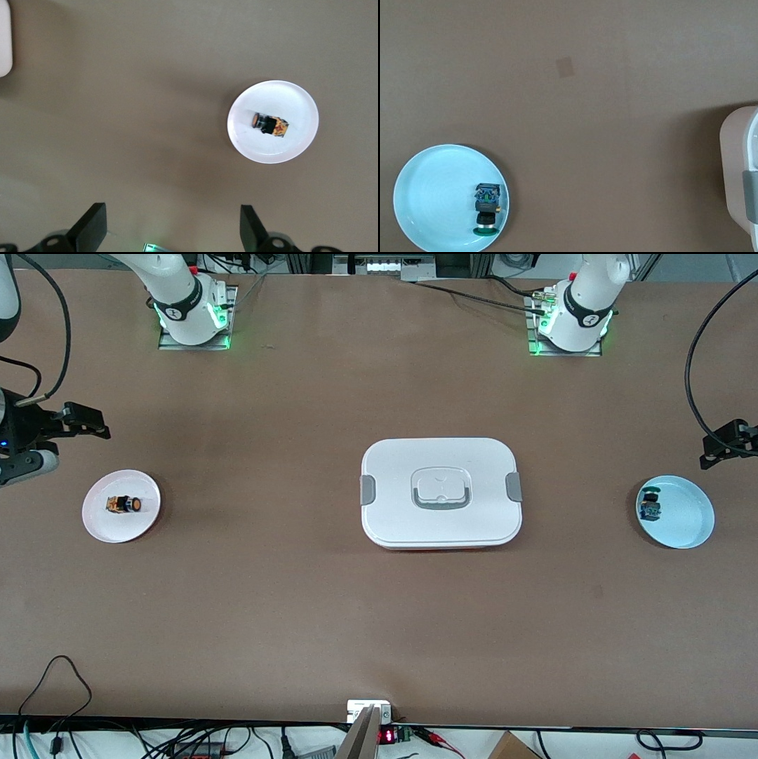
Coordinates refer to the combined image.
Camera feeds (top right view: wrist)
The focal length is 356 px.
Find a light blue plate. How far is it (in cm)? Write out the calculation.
Position in the image: (427, 202)
Endpoints: (393, 200), (509, 200)
Span in the image = 509 - 393 = 116 px
True span ≈ 18.6 cm
Distance = focal length * true span / span in the image = 356 * 18.6 / 116 = 57.1 cm
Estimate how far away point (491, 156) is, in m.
0.57
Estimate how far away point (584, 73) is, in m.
0.56
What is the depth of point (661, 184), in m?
0.58
